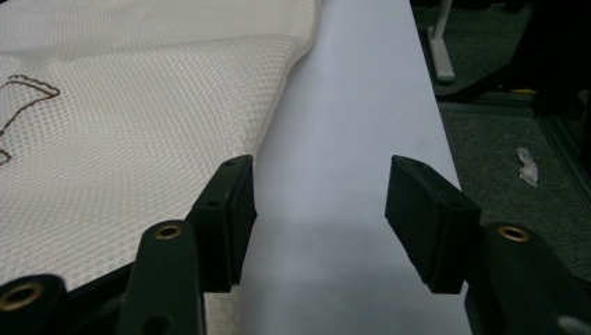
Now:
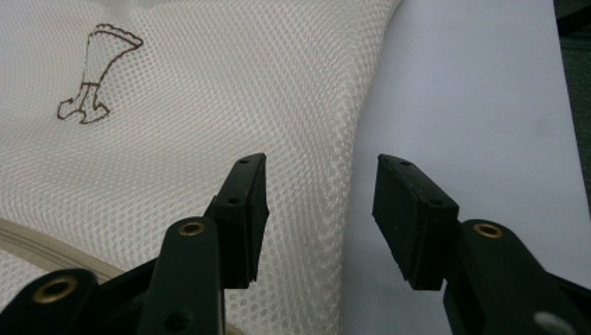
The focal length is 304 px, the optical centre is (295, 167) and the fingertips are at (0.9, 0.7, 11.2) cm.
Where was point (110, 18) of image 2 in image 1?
[26, 71]
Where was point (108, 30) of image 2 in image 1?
[21, 80]
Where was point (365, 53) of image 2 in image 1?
[263, 86]
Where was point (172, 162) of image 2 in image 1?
[77, 200]
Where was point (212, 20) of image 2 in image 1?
[130, 70]
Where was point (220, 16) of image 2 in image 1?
[138, 65]
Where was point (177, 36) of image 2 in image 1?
[96, 86]
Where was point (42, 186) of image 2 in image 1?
out of view
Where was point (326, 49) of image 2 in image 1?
[229, 85]
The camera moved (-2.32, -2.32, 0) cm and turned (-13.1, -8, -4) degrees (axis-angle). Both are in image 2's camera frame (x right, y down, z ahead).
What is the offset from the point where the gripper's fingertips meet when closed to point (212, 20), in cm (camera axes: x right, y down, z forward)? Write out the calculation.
In image 1: (130, 70)
Lens distortion: small
Without the rotation = (130, 70) rotated by (13.1, 8, 4) degrees = (177, -15)
Shift in x = 177 - 212 = -35 px
Pixels from centre = 177 - 295 = -118 px
Depth = (focal length * move right - pixels from centre * move ahead) / shift = (304 * (-2.32) - (-118) * 0) / (-35) = (-705.28 - 0) / (-35) = -705.28 / (-35) = 20.2 cm
Right of the camera = (x - centre x) * depth / focal length = (212 - 295) * 20.2 / 304 = -5.5 cm
Down from the camera = (y - centre y) * depth / focal length = (20 - 167) * 20.2 / 304 = -9.8 cm
From the fingertips = (right, down, depth) - fingertips = (-5.5, -9.8, 20.2) - (0.9, 0.7, 11.2) = (-6.4, -10.5, 9.0) cm
Between the fingers? no
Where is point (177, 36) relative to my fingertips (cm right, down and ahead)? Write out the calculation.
In image 1: (96, 86)
Lens distortion: small
Without the rotation = (96, 86) rotated by (13.1, 8, 4) degrees = (145, 2)
Shift in y = 2 - 36 = -34 px
Pixels from centre = 2 - 167 = -165 px
Depth = (focal length * move down - pixels from centre * move ahead) / shift = (304 * (-2.32) - (-165) * 0) / (-34) = (-705.28 - 0) / (-34) = -705.28 / (-34) = 20.7 cm
Right of the camera = (x - centre x) * depth / focal length = (177 - 295) * 20.7 / 304 = -8.0 cm
Down from the camera = (y - centre y) * depth / focal length = (36 - 167) * 20.7 / 304 = -8.9 cm
From the fingertips = (right, down, depth) - fingertips = (-8.0, -8.9, 20.7) - (0.9, 0.7, 11.2) = (-8.9, -9.6, 9.5) cm
Between the fingers? no
